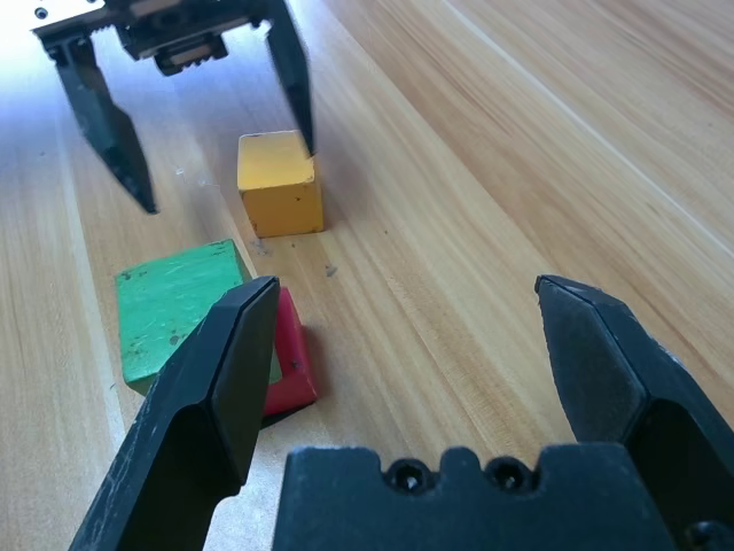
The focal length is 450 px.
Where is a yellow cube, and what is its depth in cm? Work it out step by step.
Pixel: (279, 186)
Edge pixels: (273, 133), (284, 235)
Apparent size = √((284 - 273)² + (235 - 133)²) = 103 px
Physical size ≈ 5.5 cm
Depth = focal length · physical size / apparent size = 450 · 5.5 / 103 = 24.0 cm
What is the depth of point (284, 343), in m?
0.178
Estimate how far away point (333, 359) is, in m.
0.216
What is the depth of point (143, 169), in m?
0.204
